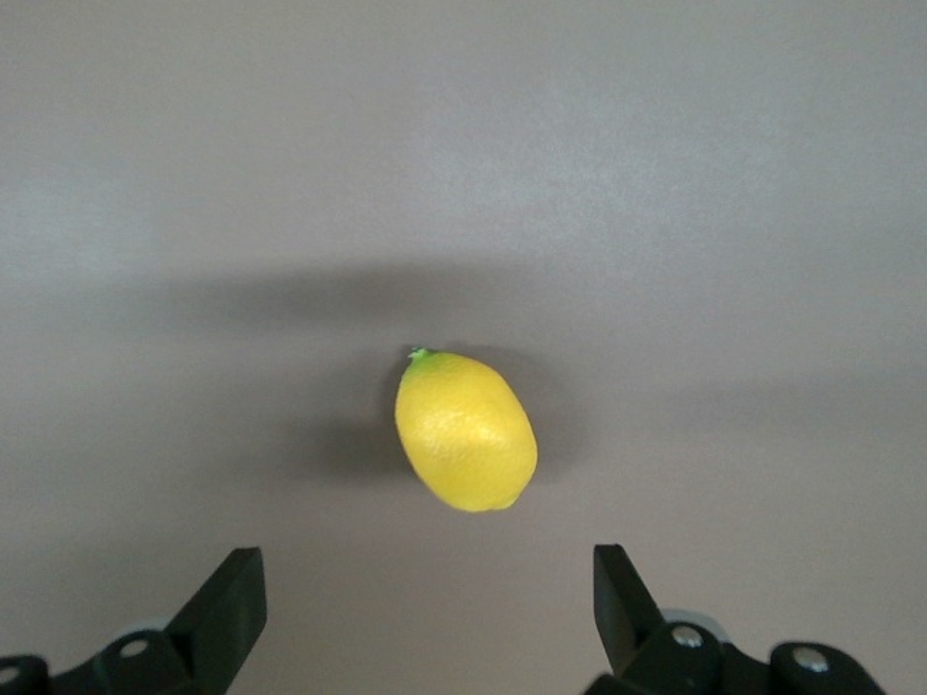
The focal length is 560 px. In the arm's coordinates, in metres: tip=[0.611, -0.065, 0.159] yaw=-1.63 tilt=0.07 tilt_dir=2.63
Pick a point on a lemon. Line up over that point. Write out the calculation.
Lemon: pixel (461, 420)
Spot straight below the gripper: (449, 433)
Offset right in the picture ≈ 0.006 m
Offset up in the picture ≈ 0.006 m
Picture right, in the arm's axes = (cos(yaw), sin(yaw)) = (cos(-1.63), sin(-1.63)) = (-0.059, -0.998)
Picture up, in the arm's axes = (-sin(yaw), cos(yaw)) = (0.998, -0.059)
Move = offset right × picture right + offset up × picture up = 0.006 × (-0.059, -0.998) + 0.006 × (0.998, -0.059) = (0.006, -0.006) m
Target = tip + move = (0.611, -0.065) + (0.006, -0.006) = (0.617, -0.071) m
Distance to move = √(0.006² + (-0.006)²) = 0.008 m
Lined up before the move (within 0.02 m)? 0.008 < 0.02, so yes
